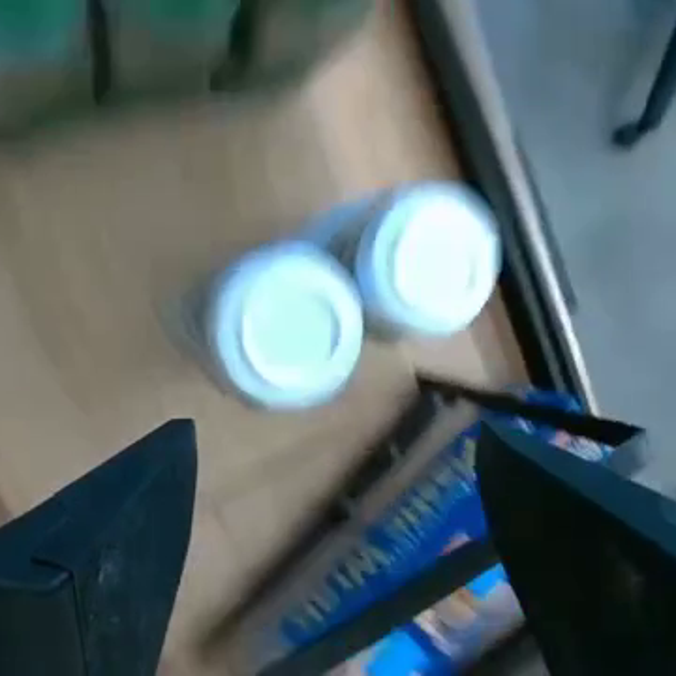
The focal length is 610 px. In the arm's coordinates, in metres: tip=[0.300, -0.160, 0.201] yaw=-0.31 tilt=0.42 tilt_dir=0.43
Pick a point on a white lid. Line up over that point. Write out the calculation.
White lid: at (284, 310)
Spot straight below the gripper: (245, 385)
Error right in the image ≈ 0.011 m
Error up in the image ≈ 0.020 m
Image right, in the arm's axes = (cos(yaw), sin(yaw)) = (cos(-0.31), sin(-0.31)) = (0.952, -0.305)
Image up, in the arm's axes = (-sin(yaw), cos(yaw)) = (0.305, 0.952)
Move = error right × image right + error up × image up = 0.011 × (0.952, -0.305) + 0.020 × (0.305, 0.952) = (0.017, 0.016) m
New position = tip + move = (0.300, -0.160) + (0.017, 0.016) = (0.317, -0.144) m
Length of the move = √(0.017² + 0.016²) = 0.023 m
Lined up before moving (within 0.02 m)? 0.023 ≥ 0.02, so no
